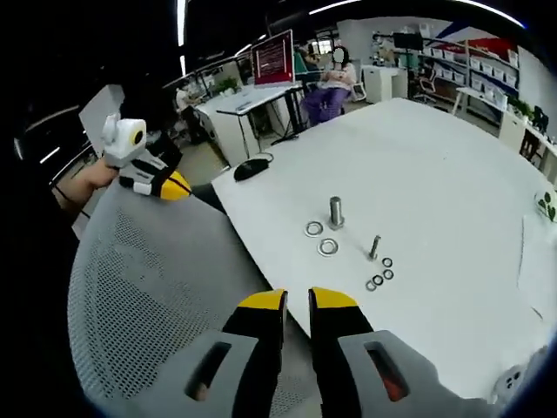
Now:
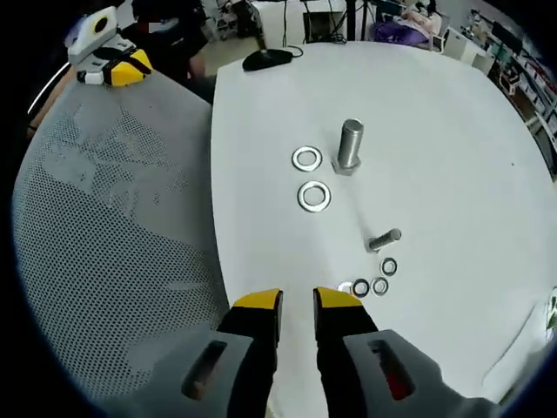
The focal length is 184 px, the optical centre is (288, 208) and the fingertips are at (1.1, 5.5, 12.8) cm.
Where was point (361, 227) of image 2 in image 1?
[362, 251]
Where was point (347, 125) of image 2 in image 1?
[332, 200]
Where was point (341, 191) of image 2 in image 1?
[341, 238]
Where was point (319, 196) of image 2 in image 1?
[330, 246]
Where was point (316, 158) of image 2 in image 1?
[318, 227]
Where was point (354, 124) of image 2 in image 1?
[335, 199]
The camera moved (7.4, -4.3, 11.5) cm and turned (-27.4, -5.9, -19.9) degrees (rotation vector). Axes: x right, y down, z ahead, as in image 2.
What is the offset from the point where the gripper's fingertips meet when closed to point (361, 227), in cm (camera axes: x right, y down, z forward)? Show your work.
Match in image 1: (362, 251)
Lens distortion: too large to triangulate
Estimated depth ≈ 18.0 cm
Right of the camera ≈ 7.5 cm
Down from the camera ≈ 2.0 cm
From the fingertips = (right, down, depth) − fingertips = (7.5, 2.0, 18.0) − (1.1, 5.5, 12.8) = (6.4, -3.5, 5.2) cm
If I closed now, would that point be between the fingertips? no
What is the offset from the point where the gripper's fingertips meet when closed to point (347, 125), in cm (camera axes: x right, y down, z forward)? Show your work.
Match in image 1: (332, 200)
Lens distortion: too large to triangulate
Estimated depth ≈ 14.3 cm
Right of the camera ≈ 5.1 cm
Down from the camera ≈ -7.2 cm
From the fingertips = (right, down, depth) − fingertips = (5.1, -7.2, 14.3) − (1.1, 5.5, 12.8) = (4.0, -12.7, 1.5) cm
If I closed now, would that point be between the fingertips? no
